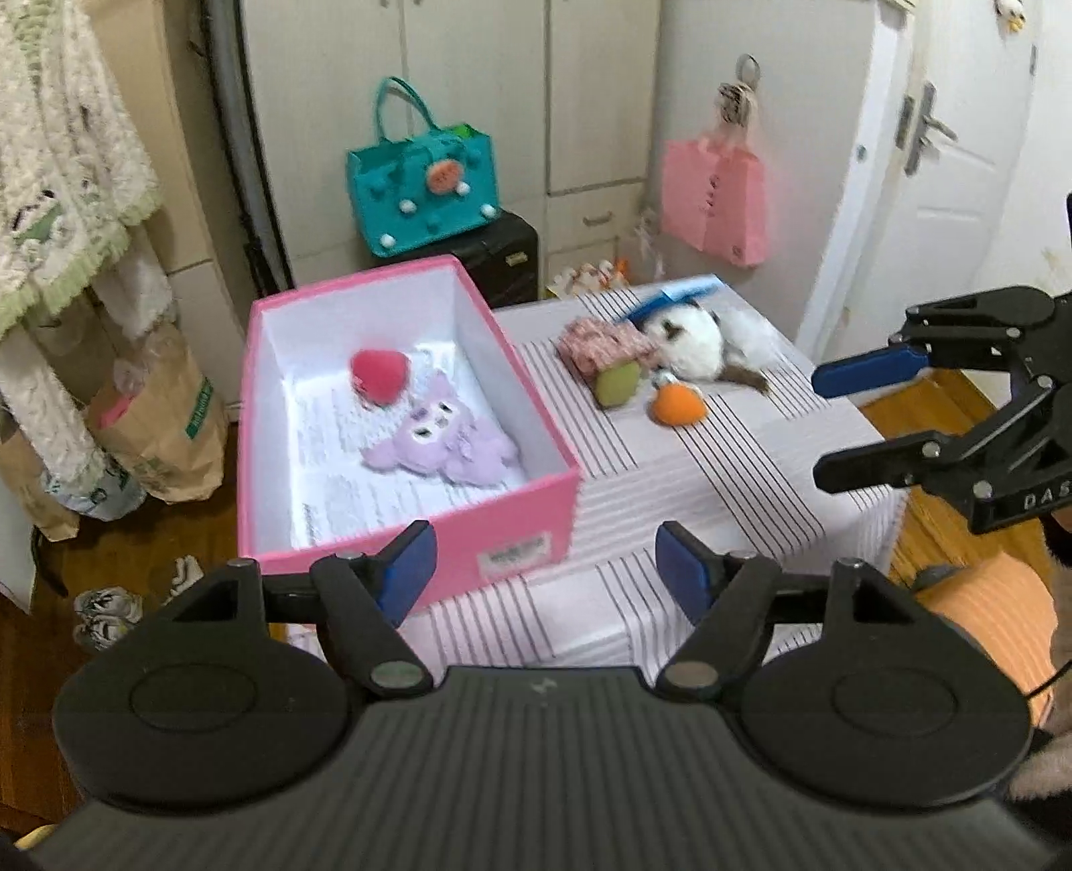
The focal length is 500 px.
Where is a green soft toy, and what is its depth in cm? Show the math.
Position in the image: (618, 387)
Edge pixels: (594, 394), (641, 376)
Span in pixels = √((641 - 594)² + (394 - 376)²) = 50 px
Real span ≈ 5.0 cm
Distance = focal length · real span / span in pixels = 500 · 5.0 / 50 = 50.0 cm
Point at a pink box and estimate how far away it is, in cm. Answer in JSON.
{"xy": [469, 542], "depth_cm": 29.0}
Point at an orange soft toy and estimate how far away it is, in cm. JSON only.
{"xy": [677, 405], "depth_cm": 45.2}
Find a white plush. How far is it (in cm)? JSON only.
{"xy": [697, 338], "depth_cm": 47.9}
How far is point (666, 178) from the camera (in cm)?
118.0
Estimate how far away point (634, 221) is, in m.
1.472
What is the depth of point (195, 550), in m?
1.031
